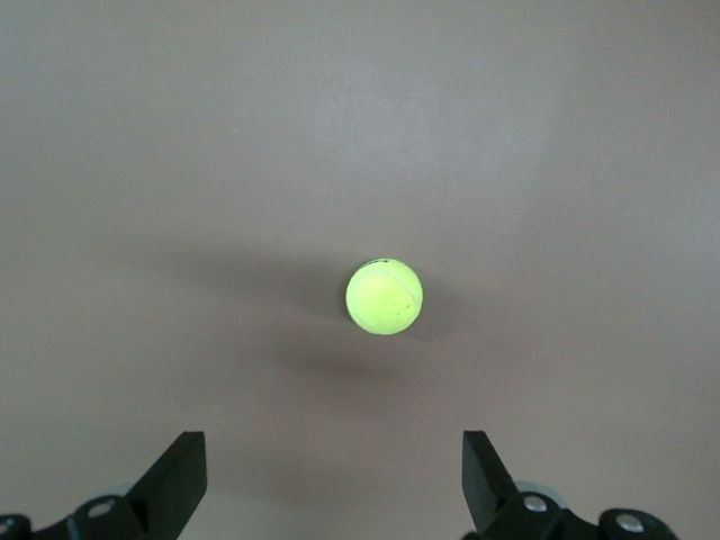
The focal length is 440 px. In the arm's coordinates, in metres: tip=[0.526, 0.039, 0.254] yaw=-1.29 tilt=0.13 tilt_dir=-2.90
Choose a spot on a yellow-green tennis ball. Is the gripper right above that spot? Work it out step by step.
Yellow-green tennis ball: at (384, 297)
Where the gripper would land: (352, 295)
Gap right in the picture: about 0.027 m
Gap up in the picture: about 0.000 m
Picture right, in the arm's axes = (cos(yaw), sin(yaw)) = (cos(-1.29), sin(-1.29)) = (0.277, -0.961)
Picture up, in the arm's axes = (-sin(yaw), cos(yaw)) = (0.961, 0.277)
Move = gap right * picture right + gap up * picture up = 0.027 * (0.277, -0.961) + 0.000 * (0.961, 0.277) = (0.007, -0.026) m
New position = tip + move = (0.526, 0.039) + (0.007, -0.026) = (0.533, 0.013) m
Distance to move = sqrt(0.007^2 + (-0.026)^2) = 0.027 m
Lined up (within 0.02 m)? 0.027 >= 0.02, so no
